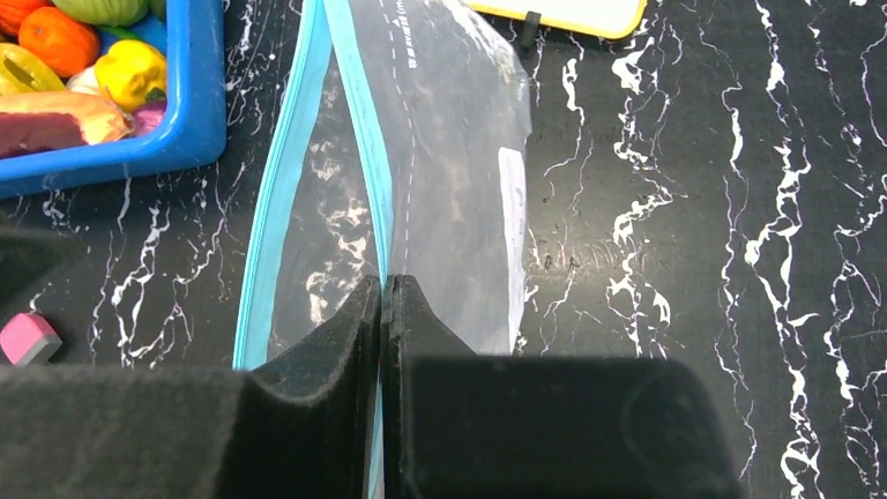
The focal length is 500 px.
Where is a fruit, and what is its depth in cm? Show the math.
Location: (59, 37)
Edges: (43, 60), (75, 20)
Span in pixels = sqrt((75 - 43)^2 + (60 - 20)^2) = 51 px
Actual span ≈ 5.4 cm
Depth = focal length * actual span / span in pixels = 500 * 5.4 / 51 = 52.9 cm
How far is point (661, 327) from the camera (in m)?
0.425
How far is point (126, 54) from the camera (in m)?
0.483
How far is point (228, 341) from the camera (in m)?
0.489
